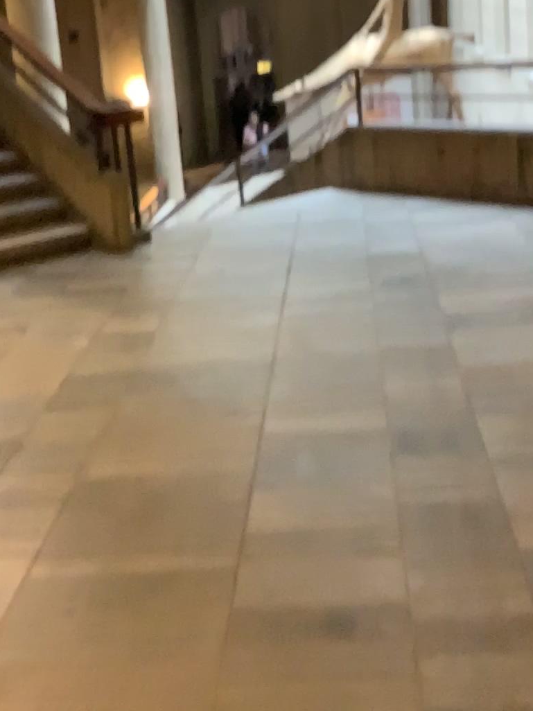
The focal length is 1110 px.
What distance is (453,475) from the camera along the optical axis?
3.64 meters

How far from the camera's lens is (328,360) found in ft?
15.9

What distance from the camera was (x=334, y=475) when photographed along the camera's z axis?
371cm

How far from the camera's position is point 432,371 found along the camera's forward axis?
4.62 m

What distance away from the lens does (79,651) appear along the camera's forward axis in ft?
9.28

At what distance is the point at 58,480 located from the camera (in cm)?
383

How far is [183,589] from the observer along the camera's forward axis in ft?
10.1

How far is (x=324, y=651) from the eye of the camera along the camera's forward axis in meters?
2.76

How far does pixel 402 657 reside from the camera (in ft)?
8.91
